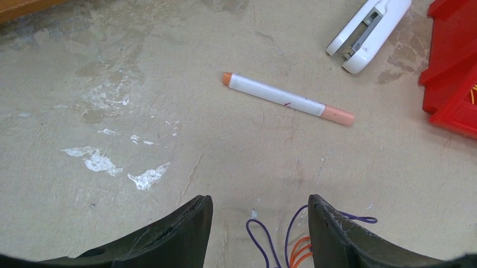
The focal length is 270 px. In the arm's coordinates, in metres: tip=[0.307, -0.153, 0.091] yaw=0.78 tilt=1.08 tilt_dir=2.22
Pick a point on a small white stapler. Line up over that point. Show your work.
Small white stapler: at (367, 31)
Spot straight below the gripper: (239, 207)
Offset right in the image ≈ 0.107 m
Offset up in the image ≈ 0.160 m
Image right, in the arm's axes = (cos(yaw), sin(yaw)) = (cos(0.78), sin(0.78)) = (0.711, 0.703)
Image up, in the arm's axes = (-sin(yaw), cos(yaw)) = (-0.703, 0.711)
Move = offset right × image right + offset up × image up = 0.107 × (0.711, 0.703) + 0.160 × (-0.703, 0.711) = (-0.036, 0.189) m
Target = tip + move = (0.307, -0.153) + (-0.036, 0.189) = (0.271, 0.036) m
Length of the move = √((-0.036)² + 0.189²) = 0.192 m
Already lined up (within 0.02 m)? 0.192 ≥ 0.02, so no
